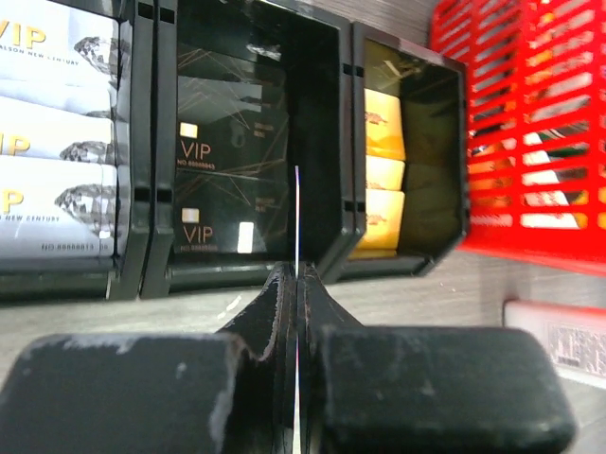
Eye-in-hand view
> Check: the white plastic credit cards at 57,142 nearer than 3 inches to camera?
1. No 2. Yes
1.
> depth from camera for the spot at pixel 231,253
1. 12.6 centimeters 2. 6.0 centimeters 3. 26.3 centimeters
3.
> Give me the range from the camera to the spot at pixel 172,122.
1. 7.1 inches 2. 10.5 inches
1.
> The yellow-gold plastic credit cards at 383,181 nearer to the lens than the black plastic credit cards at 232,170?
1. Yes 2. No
2.
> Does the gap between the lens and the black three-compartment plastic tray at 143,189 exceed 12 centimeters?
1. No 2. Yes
2.
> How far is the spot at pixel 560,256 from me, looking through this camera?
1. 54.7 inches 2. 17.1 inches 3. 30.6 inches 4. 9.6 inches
4.
